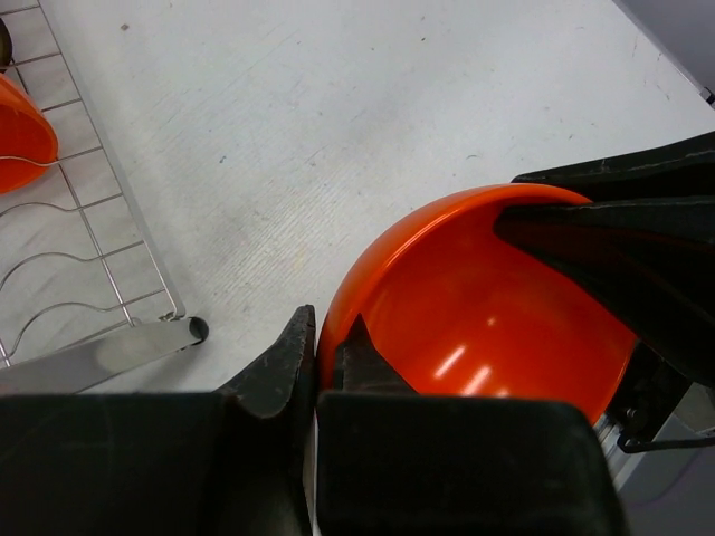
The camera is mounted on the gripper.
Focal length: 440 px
[request] Suppose the dish rack seen at (83, 270) gets flicked horizontally so it crosses the whole picture before leaving. Does it go left or right?
[reply] right
[request] If the camera pans left, will the dish rack seen at (83, 270) drift toward the middle of the frame?
[reply] yes
